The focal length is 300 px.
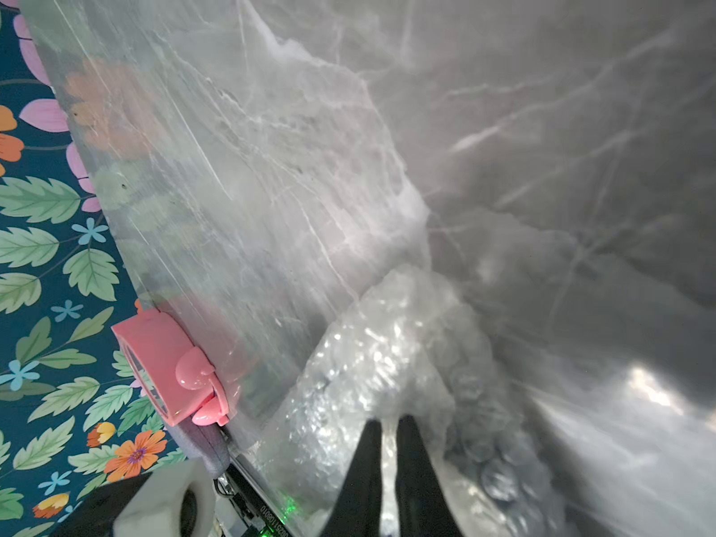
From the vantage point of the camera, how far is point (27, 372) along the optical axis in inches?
16.00

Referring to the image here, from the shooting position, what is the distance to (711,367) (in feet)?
0.184

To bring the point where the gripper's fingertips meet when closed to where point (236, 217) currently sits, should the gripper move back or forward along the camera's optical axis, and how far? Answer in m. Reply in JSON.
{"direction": "forward", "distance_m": 0.054}

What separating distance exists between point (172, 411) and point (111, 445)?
0.371 metres

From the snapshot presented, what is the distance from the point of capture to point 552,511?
88 millimetres

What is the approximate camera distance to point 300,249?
0.126 metres

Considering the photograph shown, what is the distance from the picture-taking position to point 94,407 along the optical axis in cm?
48.2

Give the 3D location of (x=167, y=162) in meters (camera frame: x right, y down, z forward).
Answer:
(-0.109, -0.057, 0.177)

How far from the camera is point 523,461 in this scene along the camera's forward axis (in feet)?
0.288

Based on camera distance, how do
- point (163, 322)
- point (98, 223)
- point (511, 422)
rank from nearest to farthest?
point (511, 422) < point (163, 322) < point (98, 223)

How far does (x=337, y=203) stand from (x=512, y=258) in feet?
0.188

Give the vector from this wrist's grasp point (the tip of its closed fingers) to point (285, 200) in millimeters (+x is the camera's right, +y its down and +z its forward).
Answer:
(-33, -75, 24)

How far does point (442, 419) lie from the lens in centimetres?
9.5

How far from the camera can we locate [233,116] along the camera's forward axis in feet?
0.399

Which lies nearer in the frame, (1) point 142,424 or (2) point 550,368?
(2) point 550,368

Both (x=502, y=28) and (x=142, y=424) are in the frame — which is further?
(x=142, y=424)

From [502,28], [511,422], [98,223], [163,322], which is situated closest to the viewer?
[502,28]

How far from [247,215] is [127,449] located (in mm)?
621

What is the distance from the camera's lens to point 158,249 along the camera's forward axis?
0.811 ft

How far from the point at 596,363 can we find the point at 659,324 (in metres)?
0.015

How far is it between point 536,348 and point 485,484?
0.159 ft

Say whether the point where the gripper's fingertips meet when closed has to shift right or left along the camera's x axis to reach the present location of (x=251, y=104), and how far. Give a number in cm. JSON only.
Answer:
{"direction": "left", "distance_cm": 4.4}

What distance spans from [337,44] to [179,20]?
0.275 feet

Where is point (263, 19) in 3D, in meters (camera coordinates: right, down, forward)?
(-0.030, -0.073, 0.096)

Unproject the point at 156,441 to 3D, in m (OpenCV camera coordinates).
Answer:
(-0.376, 0.303, 0.586)

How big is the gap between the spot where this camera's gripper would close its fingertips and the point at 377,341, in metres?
0.028
